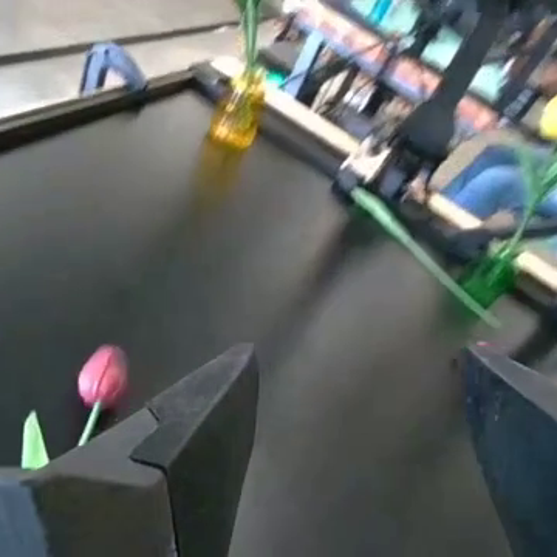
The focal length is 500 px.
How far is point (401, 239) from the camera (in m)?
0.763
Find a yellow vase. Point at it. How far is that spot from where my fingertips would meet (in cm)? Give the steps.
Where the fingertips would meet: pixel (365, 370), depth ≈ 11.0 cm
Yellow vase: pixel (239, 113), depth ≈ 69.9 cm
Ahead = object depth - fingertip depth = 69.9 - 11.0 = 58.9 cm
Right of the fingertips ≈ -12.2 cm
Down from the fingertips ≈ -25.5 cm
Distance = sqrt(ahead^2 + right^2 + down^2) = sqrt(58.9^2 + (-12.2)^2 + (-25.5)^2) = 65.3 cm
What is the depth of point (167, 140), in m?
0.671
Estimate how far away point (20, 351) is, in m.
0.376
